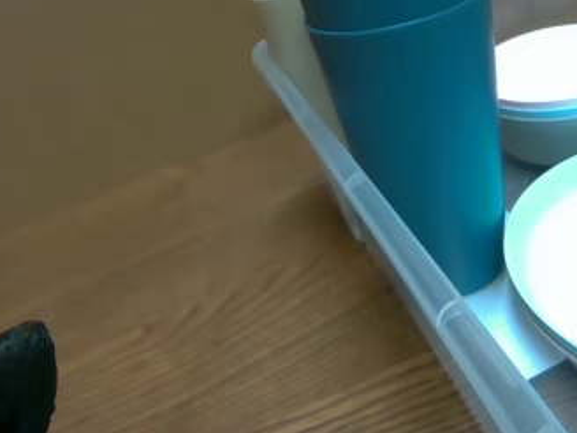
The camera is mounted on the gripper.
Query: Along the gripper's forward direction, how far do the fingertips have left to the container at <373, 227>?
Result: About 3.9 inches along the axis.
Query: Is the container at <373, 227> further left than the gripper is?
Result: no
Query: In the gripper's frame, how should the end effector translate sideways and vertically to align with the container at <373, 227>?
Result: It's 0.5 inches right and 1.7 inches down in the gripper's frame.
